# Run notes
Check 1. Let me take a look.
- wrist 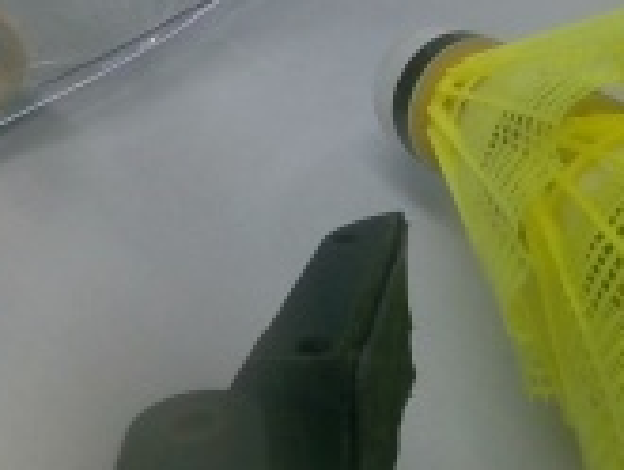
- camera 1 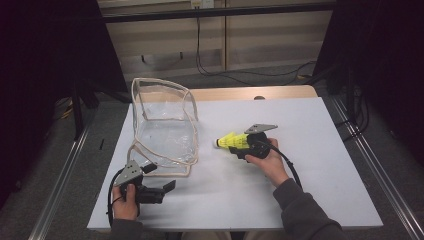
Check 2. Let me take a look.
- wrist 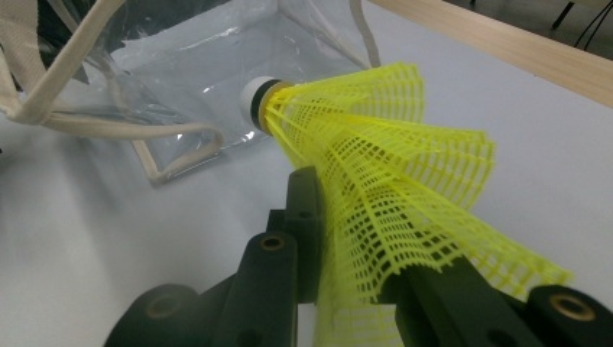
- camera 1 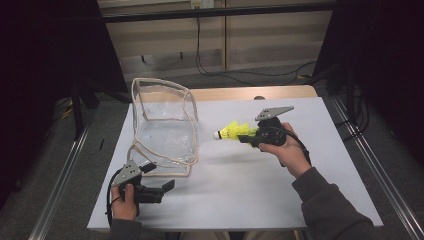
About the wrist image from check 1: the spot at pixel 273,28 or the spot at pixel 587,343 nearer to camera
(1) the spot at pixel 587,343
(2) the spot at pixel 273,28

1

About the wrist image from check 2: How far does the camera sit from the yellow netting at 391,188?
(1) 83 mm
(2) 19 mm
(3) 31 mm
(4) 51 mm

1

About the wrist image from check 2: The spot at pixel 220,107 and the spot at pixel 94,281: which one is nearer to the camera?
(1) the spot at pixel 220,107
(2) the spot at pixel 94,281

2

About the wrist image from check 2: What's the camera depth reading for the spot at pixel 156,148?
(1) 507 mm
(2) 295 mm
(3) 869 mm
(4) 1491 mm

2

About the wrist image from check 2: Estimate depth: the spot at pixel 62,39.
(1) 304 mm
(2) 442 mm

1

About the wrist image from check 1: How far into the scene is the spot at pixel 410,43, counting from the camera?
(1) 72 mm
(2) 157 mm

2

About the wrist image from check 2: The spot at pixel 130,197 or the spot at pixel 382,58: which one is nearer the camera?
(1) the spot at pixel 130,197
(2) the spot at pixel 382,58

1

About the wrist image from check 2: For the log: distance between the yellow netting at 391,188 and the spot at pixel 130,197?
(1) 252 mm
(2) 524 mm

1

